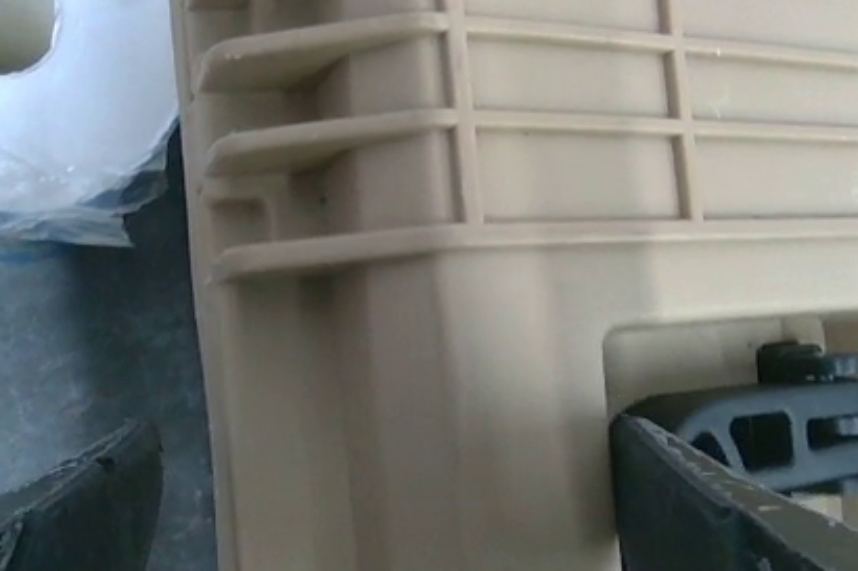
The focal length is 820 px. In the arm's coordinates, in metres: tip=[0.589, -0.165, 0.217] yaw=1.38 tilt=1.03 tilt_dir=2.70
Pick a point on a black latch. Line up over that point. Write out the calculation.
Black latch: pixel (789, 431)
Spot straight below the gripper: (384, 443)
Error right in the picture ≈ 0.079 m
Error up in the picture ≈ 0.002 m
Picture right, in the arm's axes = (cos(yaw), sin(yaw)) = (cos(1.38), sin(1.38)) = (0.190, 0.982)
Picture up, in the arm's axes = (-sin(yaw), cos(yaw)) = (-0.982, 0.190)
Move = error right × picture right + error up × picture up = 0.079 × (0.190, 0.982) + 0.002 × (-0.982, 0.190) = (0.013, 0.078) m
Goal = tip + move = (0.589, -0.165) + (0.013, 0.078) = (0.602, -0.087) m
Distance to move = √(0.013² + 0.078²) = 0.079 m
Already lined up (within 0.02 m)? 0.079 ≥ 0.02, so no
